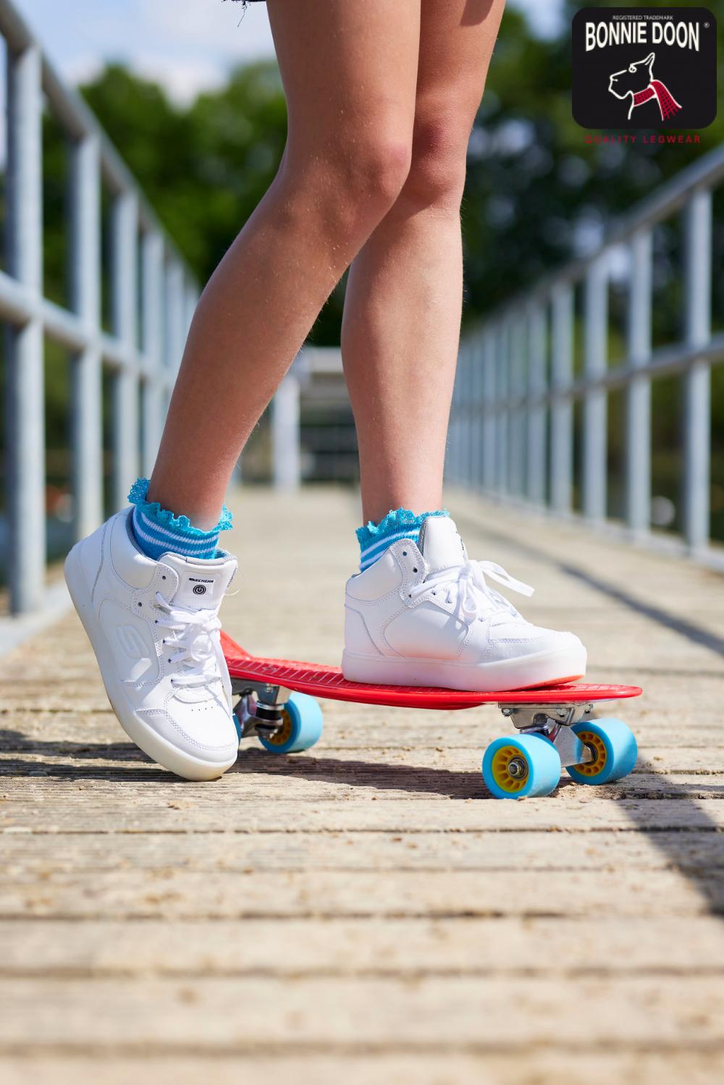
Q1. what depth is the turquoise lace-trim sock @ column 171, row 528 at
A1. ~161.6 cm

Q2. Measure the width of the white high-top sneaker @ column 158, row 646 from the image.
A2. ~11.2 cm

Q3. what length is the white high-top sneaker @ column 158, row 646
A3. ~24.3 cm

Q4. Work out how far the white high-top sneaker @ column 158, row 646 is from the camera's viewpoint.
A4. ~161.3 cm

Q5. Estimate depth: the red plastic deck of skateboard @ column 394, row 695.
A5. ~164.9 cm

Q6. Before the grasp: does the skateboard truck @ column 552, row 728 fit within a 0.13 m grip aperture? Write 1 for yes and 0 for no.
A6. 1

